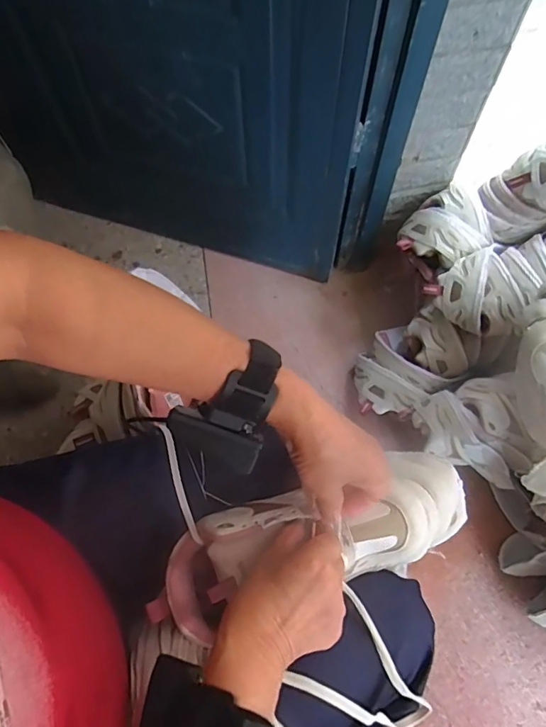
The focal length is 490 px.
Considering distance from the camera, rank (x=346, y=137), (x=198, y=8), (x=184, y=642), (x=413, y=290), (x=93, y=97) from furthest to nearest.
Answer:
(x=413, y=290)
(x=93, y=97)
(x=346, y=137)
(x=198, y=8)
(x=184, y=642)

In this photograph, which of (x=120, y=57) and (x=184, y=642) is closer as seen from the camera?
(x=184, y=642)

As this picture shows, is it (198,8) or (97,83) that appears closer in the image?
(198,8)

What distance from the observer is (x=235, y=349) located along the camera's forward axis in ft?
1.030

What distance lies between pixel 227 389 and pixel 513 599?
2.626ft

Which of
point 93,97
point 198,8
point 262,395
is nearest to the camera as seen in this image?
point 262,395

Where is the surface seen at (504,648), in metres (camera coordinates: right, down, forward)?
(0.388, 0.478, 0.813)

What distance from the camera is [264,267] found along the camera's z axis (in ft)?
3.592

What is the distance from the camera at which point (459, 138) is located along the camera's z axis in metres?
0.873

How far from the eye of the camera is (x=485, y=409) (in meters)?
0.794

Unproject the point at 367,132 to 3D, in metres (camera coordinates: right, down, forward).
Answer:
(0.151, -0.369, 0.776)

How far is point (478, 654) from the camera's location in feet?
2.651

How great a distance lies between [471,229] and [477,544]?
0.572 metres

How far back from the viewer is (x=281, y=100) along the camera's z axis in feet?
2.378

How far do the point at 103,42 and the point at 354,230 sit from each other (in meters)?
0.541

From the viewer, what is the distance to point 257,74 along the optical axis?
697 mm

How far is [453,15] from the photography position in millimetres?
680

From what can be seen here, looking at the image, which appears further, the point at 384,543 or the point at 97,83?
the point at 97,83

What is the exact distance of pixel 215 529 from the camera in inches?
15.86

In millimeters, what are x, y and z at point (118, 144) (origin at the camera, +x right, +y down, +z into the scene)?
(-287, -407, 904)

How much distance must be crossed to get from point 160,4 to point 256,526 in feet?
2.347

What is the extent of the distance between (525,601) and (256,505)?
68.3 centimetres

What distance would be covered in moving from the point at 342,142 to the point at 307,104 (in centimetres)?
8.1
